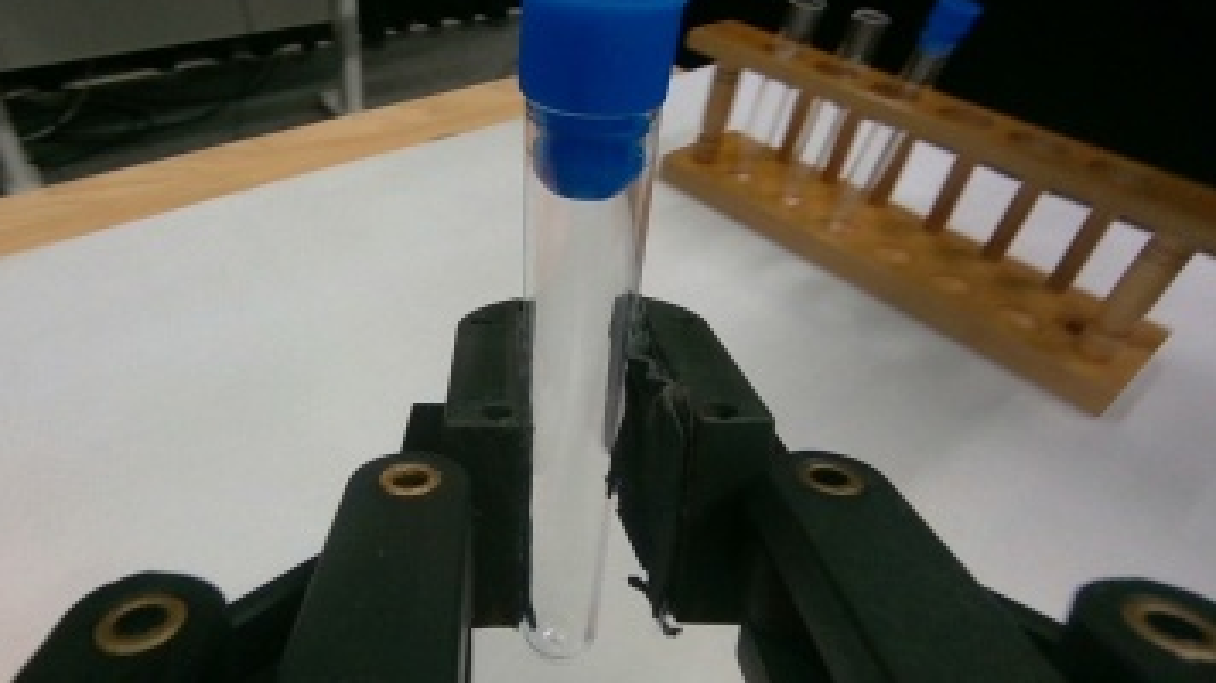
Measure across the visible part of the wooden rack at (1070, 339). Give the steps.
Actual size ≈ 21.3 cm
Edge pixels: (699, 140), (1153, 300)
Apparent size = sqrt((1153 - 699)^2 + (300 - 140)^2) = 481 px
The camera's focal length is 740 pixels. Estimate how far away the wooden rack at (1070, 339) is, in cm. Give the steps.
Distance = focal length * actual size / apparent size = 740 * 21.3 / 481 = 32.8 cm
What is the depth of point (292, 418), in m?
0.27
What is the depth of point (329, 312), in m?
0.32
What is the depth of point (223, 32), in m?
1.61
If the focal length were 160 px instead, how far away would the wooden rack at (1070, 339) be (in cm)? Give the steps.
Distance = focal length * actual size / apparent size = 160 * 21.3 / 481 = 7.1 cm
